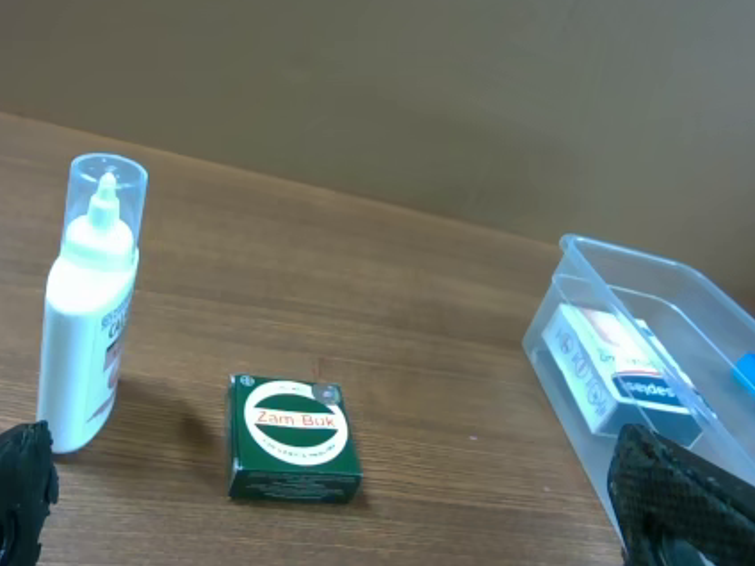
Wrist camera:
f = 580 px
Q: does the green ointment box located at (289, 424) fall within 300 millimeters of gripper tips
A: yes
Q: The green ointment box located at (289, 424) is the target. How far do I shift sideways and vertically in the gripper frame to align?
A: 24 millimeters to the left, 138 millimeters down
